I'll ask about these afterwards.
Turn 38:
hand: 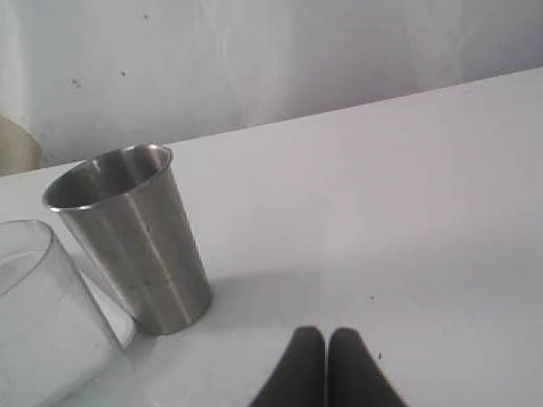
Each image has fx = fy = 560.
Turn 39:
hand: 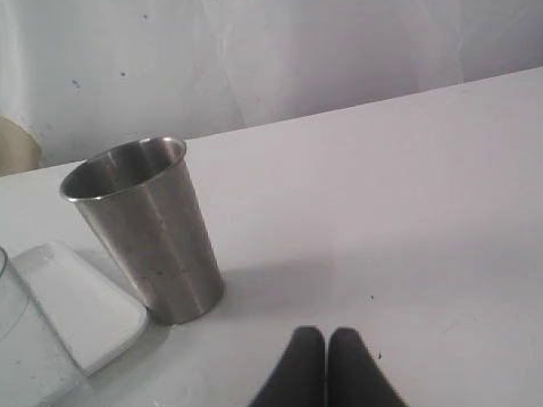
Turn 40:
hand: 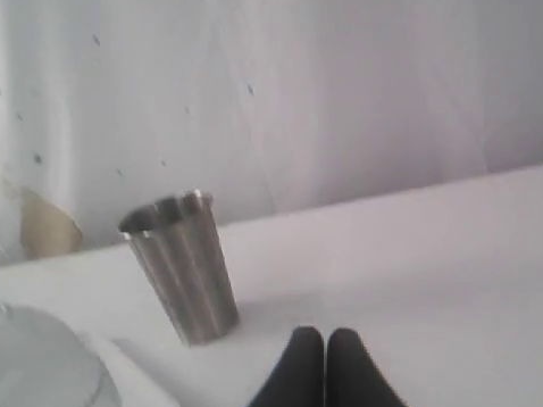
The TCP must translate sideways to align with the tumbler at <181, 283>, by 4.9 inches to the left.
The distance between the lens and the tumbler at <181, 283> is 20.7 inches.
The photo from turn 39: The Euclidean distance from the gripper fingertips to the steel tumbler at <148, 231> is 12.2 inches.
